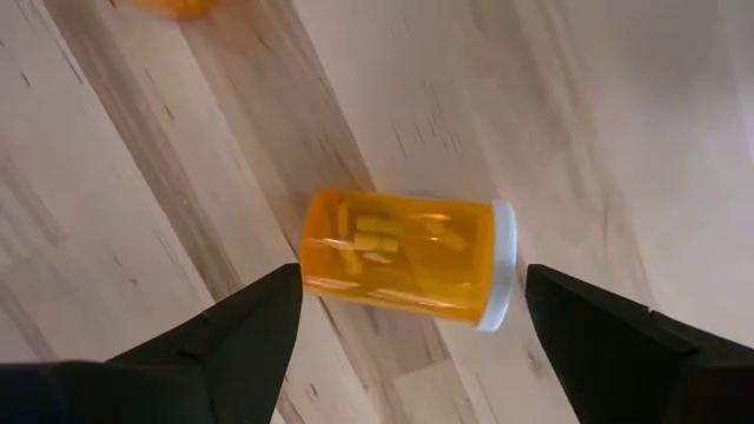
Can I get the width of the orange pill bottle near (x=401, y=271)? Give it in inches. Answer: 1.5 in
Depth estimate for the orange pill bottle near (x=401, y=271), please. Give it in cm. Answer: 12.9 cm
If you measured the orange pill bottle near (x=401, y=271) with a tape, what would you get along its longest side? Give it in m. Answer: 0.074 m
